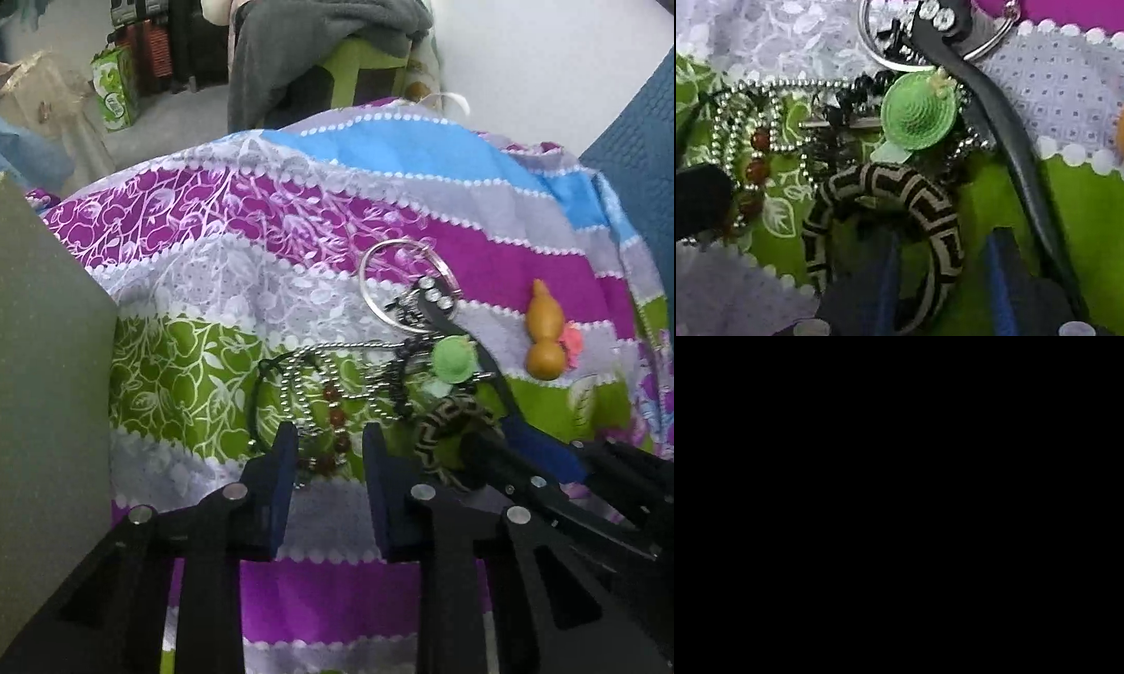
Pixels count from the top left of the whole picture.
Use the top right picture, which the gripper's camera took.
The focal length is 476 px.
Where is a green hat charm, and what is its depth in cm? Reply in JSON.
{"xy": [918, 111], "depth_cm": 14.2}
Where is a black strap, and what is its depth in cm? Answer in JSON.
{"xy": [1015, 146], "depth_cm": 13.6}
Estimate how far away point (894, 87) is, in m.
0.149
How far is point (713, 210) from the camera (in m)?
0.129
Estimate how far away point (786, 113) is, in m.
0.177
